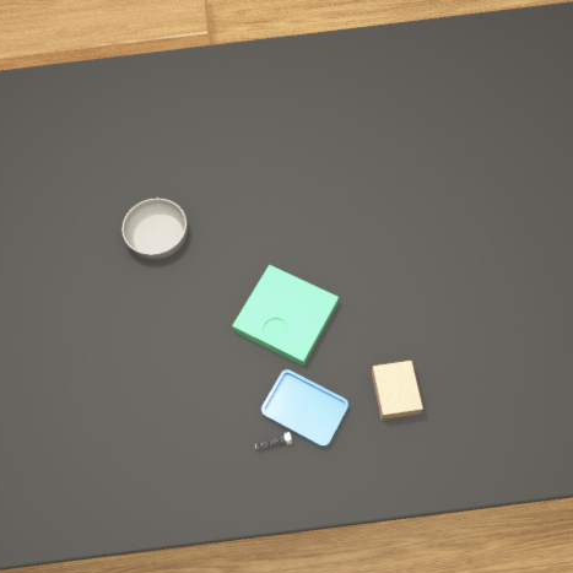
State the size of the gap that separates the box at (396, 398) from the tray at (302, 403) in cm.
4.6
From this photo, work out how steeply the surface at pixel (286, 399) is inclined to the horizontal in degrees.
0
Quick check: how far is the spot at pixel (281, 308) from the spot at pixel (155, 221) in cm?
28.4
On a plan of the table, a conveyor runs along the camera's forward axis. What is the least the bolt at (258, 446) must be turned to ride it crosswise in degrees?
16
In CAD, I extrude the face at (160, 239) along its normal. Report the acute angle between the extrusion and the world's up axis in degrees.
0
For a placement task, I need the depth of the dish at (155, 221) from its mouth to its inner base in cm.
3.5
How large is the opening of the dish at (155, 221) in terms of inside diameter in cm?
10.4
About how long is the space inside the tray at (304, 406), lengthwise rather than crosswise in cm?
10.6
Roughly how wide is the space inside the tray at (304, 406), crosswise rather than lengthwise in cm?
7.2
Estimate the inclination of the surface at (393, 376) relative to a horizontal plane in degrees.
0
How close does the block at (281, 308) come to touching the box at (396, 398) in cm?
9.8
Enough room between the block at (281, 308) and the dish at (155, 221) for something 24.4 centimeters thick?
no
